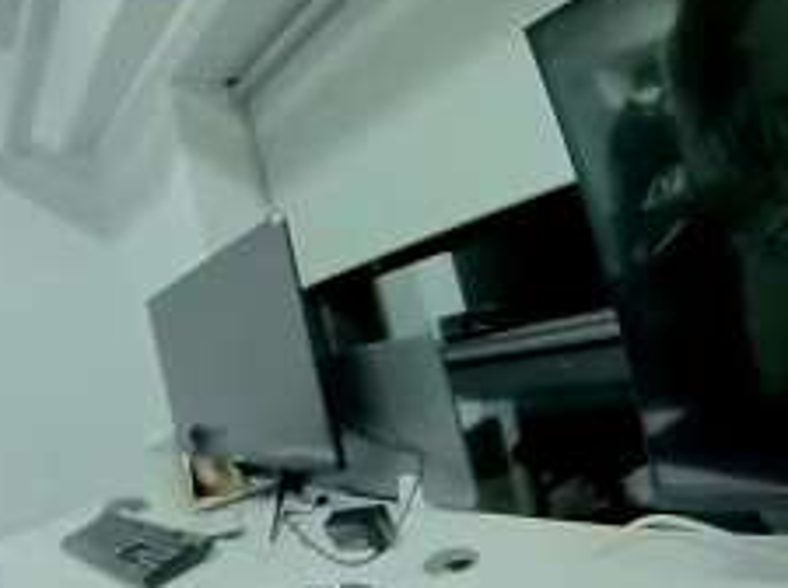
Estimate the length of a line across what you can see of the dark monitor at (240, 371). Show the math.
Physical span: about 34.8 cm
Edge pixels: (214, 258), (263, 466)
Apparent span = sqrt((263 - 214)^2 + (466 - 258)^2) = 214 px
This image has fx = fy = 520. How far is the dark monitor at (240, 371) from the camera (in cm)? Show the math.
Depth = focal length * physical span / apparent span = 520 * 34.8 / 214 = 84.6 cm
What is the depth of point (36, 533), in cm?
109.8
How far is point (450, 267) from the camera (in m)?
1.102
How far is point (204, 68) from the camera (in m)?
1.207
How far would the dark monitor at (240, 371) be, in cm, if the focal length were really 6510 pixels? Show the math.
Depth = focal length * physical span / apparent span = 6510 * 34.8 / 214 = 1058.6 cm
